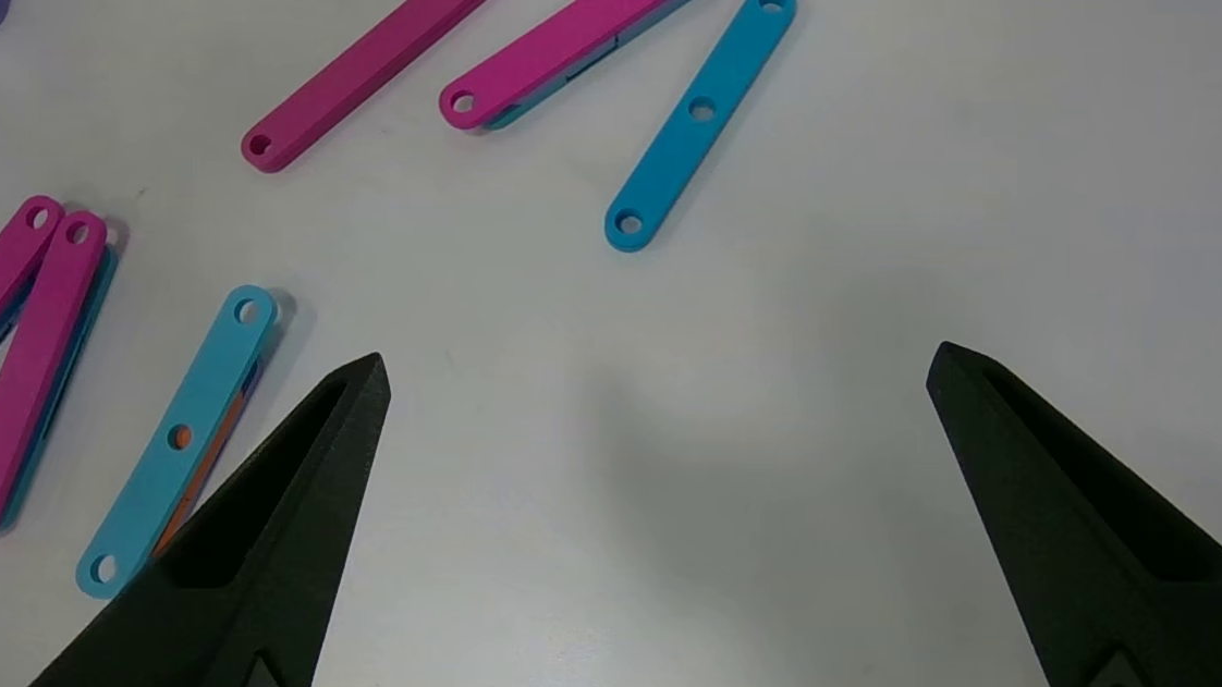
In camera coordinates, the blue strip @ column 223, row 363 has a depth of 25.2 cm.
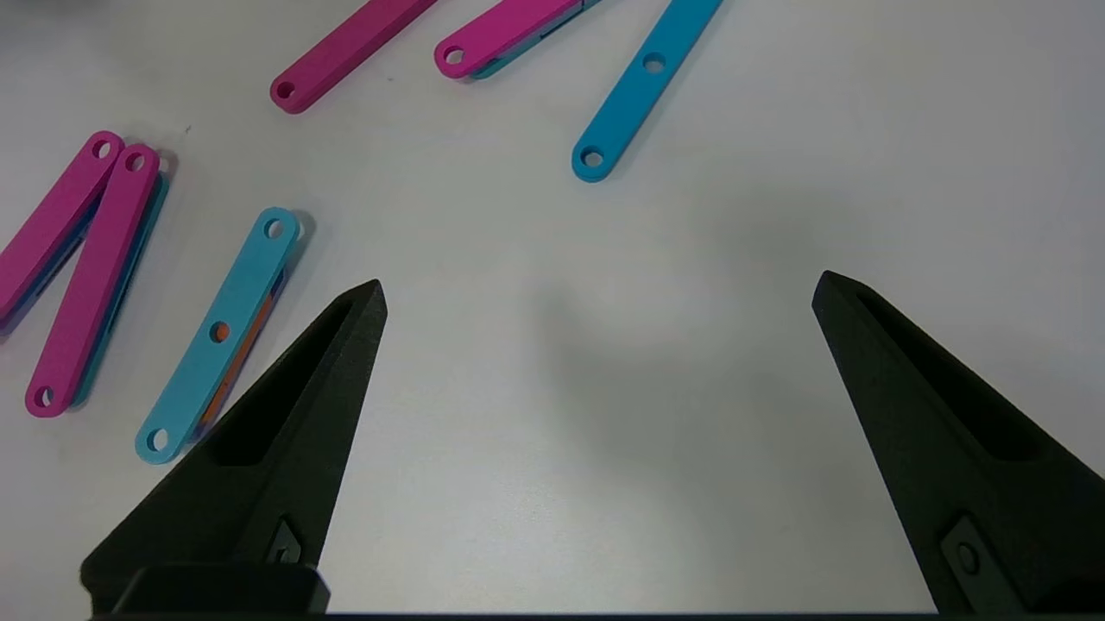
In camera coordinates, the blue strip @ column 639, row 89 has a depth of 23.9 cm.
